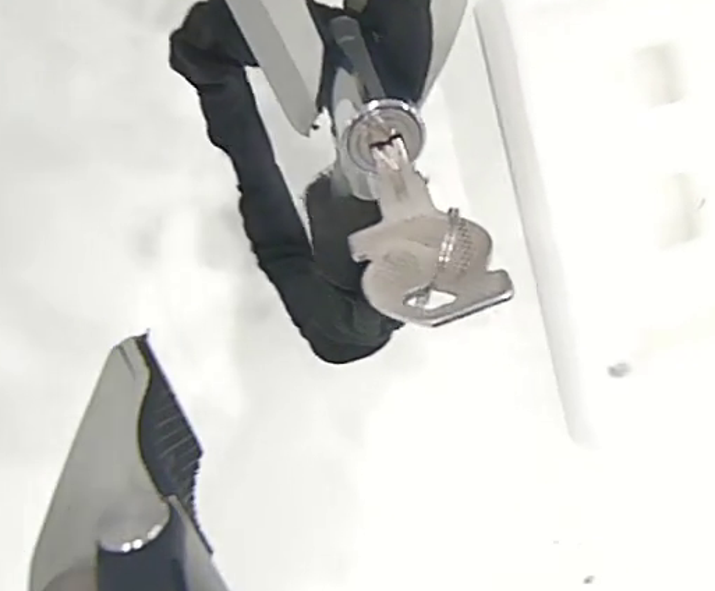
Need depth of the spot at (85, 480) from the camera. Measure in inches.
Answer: 4.1
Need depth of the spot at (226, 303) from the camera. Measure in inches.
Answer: 16.4
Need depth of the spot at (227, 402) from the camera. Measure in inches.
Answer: 16.6
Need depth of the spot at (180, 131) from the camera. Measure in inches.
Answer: 16.1
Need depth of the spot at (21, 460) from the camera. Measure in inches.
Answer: 16.1
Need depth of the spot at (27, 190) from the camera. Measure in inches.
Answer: 15.8
